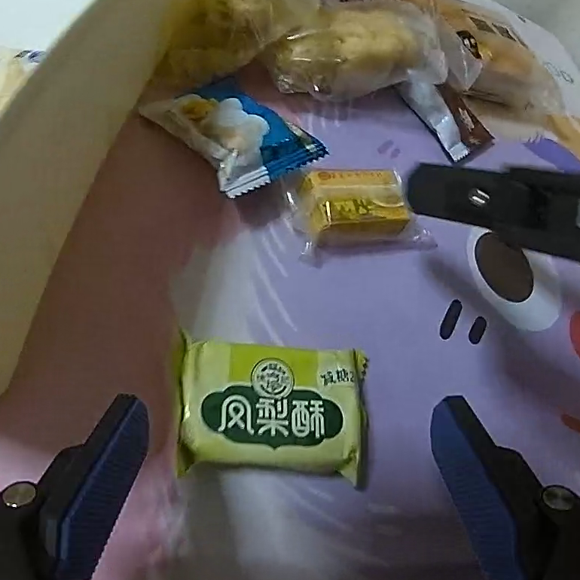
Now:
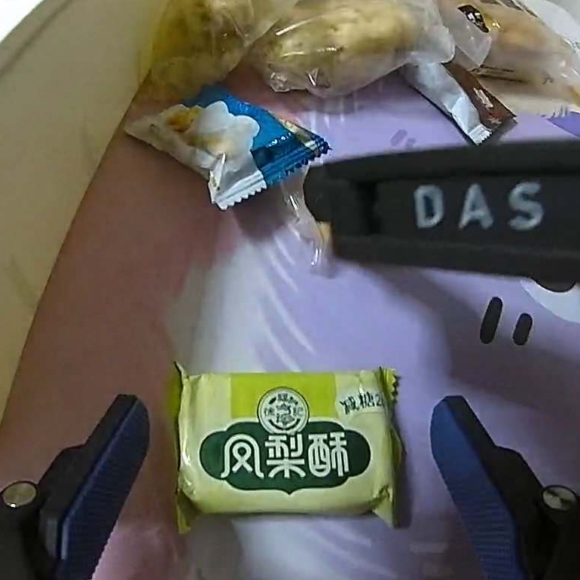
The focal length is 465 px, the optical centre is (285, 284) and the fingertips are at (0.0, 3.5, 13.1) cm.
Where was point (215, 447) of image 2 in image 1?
[214, 404]
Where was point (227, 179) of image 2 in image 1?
[237, 171]
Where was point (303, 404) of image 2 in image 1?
[289, 374]
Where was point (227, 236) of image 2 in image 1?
[228, 220]
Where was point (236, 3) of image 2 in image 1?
[259, 8]
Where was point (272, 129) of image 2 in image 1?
[279, 130]
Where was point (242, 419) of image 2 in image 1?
[237, 383]
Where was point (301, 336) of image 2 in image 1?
[287, 315]
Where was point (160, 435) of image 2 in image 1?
[160, 393]
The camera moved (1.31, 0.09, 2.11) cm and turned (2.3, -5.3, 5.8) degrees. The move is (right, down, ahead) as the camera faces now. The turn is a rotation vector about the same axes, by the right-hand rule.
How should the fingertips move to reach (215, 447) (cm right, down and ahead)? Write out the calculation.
Same point in image 1: (214, 404)
Lens distortion: small
Without the rotation = (214, 404) rotated by (-2.3, 5.3, -5.8) degrees = (270, 427)
Parallax in x = 270 − 215 = 55 px
Pixels from centre = 270 − 285 = -15 px
Depth = (focal length × move right − pixels from centre × move ahead) / parallax = (465 × 1.31 − (-15) × 2.11) / 55 = (609.15 − (-31.65)) / 55 = 640.8 / 55 = 11.7 cm
Right of the camera ≈ -1.8 cm
Down from the camera ≈ 4.3 cm
From the fingertips = (right, down, depth) − fingertips = (-1.8, 4.3, 11.7) − (0.0, 3.5, 13.1) = (-1.8, 0.8, -1.4) cm
If I closed now, would that point be between the fingertips? yes
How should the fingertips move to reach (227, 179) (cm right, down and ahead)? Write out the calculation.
Same point in image 1: (237, 171)
Lens distortion: small
Without the rotation = (237, 171) rotated by (-2.3, 5.3, -5.8) degrees = (270, 194)
Parallax in x = 270 − 227 = 43 px
Pixels from centre = 270 − 285 = -15 px
Depth = (focal length × move right − pixels from centre × move ahead) / parallax = (465 × 1.31 − (-15) × 2.11) / 43 = (609.15 − (-31.65)) / 43 = 640.8 / 43 = 14.9 cm
Right of the camera = (x − centre x) × depth / focal length = (227 − 285) × 14.9 / 465 = -1.9 cm
Down from the camera = (y − centre y) × depth / focal length = (179 − 284) × 14.9 / 465 = -3.4 cm
From the fingertips = (right, down, depth) − fingertips = (-1.9, -3.4, 14.9) − (0.0, 3.5, 13.1) = (-1.9, -6.9, 1.8) cm
If I closed now, would that point be between the fingertips? no
